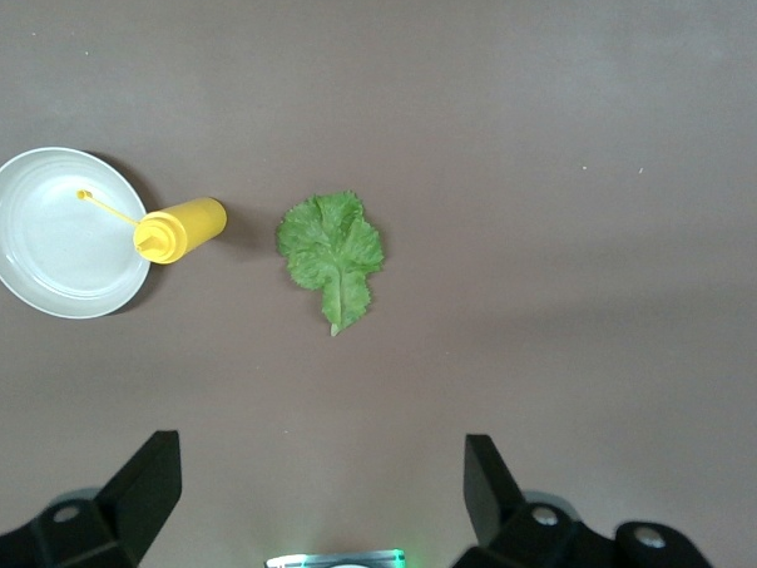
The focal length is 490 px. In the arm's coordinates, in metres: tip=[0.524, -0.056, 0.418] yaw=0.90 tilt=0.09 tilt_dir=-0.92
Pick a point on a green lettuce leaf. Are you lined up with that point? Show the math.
Green lettuce leaf: at (328, 245)
Where the gripper would land: (353, 251)
Error right in the image ≈ -0.028 m
Error up in the image ≈ 0.007 m
Image right, in the arm's axes = (cos(yaw), sin(yaw)) = (cos(0.90), sin(0.90)) = (0.622, 0.783)
Image up, in the arm's axes = (-sin(yaw), cos(yaw)) = (-0.783, 0.622)
Move = error right × image right + error up × image up = -0.028 × (0.622, 0.783) + 0.007 × (-0.783, 0.622) = (-0.023, -0.018) m
Target = tip + move = (0.524, -0.056) + (-0.023, -0.018) = (0.501, -0.074) m
Length of the move = √((-0.023)² + (-0.018)²) = 0.029 m
Lined up (within 0.02 m)? 0.029 ≥ 0.02, so no
